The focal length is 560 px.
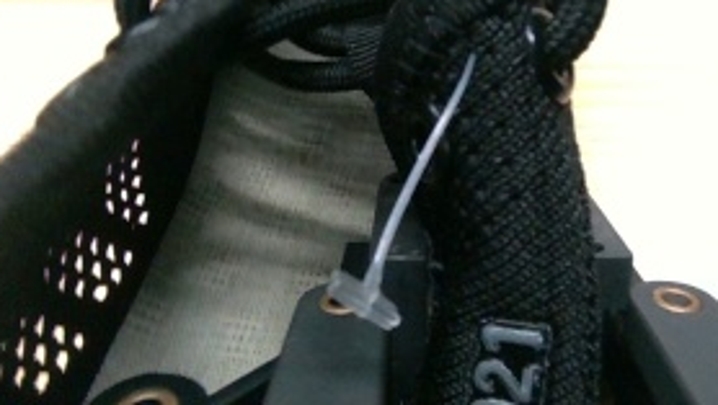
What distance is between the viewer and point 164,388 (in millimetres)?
67

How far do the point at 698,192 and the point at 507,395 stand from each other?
4.29 inches

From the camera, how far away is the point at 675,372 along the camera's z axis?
5.9cm

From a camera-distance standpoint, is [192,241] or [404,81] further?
[192,241]

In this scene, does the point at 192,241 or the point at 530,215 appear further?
the point at 192,241

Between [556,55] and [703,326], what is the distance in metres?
0.039

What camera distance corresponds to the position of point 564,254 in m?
0.067

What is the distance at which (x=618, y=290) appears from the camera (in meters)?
0.074

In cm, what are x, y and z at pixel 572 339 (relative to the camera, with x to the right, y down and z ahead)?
(2.6, 1.7, 6.7)

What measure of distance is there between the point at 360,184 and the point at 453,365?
0.345ft

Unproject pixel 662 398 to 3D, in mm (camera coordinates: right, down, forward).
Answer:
(34, 22, 61)

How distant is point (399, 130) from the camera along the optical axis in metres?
0.076

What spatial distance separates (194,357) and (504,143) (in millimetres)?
116

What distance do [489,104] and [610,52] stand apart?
12.8cm

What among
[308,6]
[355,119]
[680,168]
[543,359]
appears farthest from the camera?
[355,119]

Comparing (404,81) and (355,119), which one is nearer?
(404,81)

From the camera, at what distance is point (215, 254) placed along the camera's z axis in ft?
0.564

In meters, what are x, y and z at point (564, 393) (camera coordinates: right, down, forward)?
(0.025, 0.023, 0.067)

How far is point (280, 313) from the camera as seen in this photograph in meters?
0.157

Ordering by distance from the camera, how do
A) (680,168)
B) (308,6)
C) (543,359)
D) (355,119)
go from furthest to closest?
(355,119) → (680,168) → (308,6) → (543,359)

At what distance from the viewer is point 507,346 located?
0.068m

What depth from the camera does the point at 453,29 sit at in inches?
2.74
